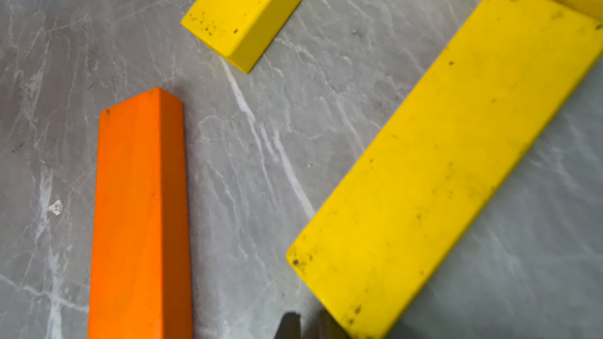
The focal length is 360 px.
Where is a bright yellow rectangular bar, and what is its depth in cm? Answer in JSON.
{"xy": [414, 191], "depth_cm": 9.1}
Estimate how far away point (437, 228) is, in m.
0.087
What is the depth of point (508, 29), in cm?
9.6
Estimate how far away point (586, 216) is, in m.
0.087
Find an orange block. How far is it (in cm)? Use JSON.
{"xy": [138, 332], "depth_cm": 10.5}
